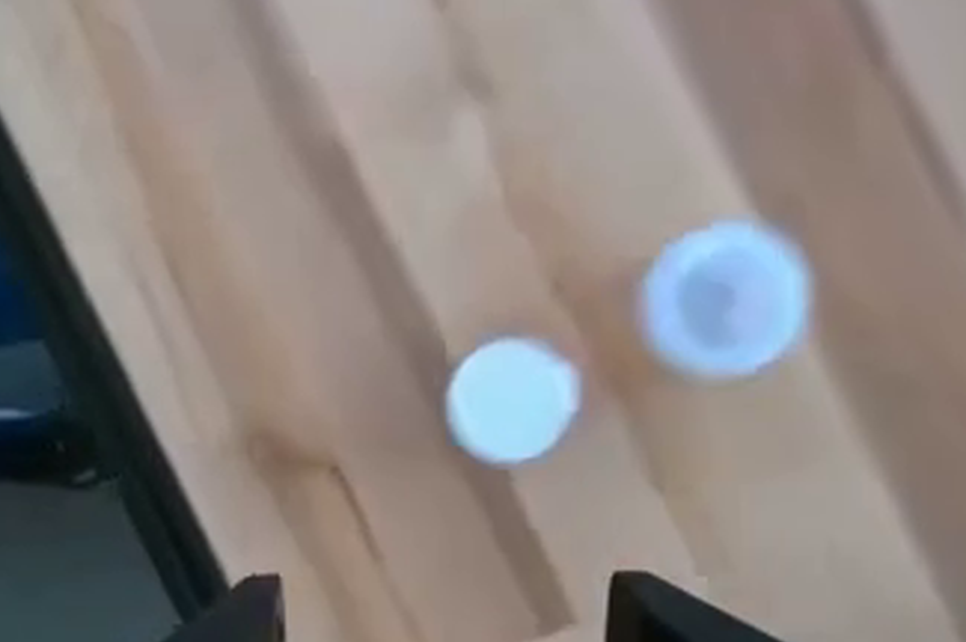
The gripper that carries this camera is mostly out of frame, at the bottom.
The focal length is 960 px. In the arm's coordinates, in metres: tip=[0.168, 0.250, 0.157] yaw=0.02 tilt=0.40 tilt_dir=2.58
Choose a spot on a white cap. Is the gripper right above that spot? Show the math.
White cap: at (512, 399)
Spot straight below the gripper: (611, 432)
Error right in the picture ≈ -0.016 m
Error up in the picture ≈ 0.014 m
Picture right, in the arm's axes = (cos(yaw), sin(yaw)) = (cos(0.02), sin(0.02)) = (1.000, 0.020)
Picture up, in the arm's axes = (-sin(yaw), cos(yaw)) = (-0.020, 1.000)
Move = error right · picture right + error up · picture up = -0.016 · (1.000, 0.020) + 0.014 · (-0.020, 1.000) = (-0.016, 0.014) m
Target = tip + move = (0.168, 0.250) + (-0.016, 0.014) = (0.152, 0.264) m
Length of the move = √((-0.016)² + 0.014²) = 0.021 m
Lined up (within 0.02 m)? 0.021 ≥ 0.02, so no
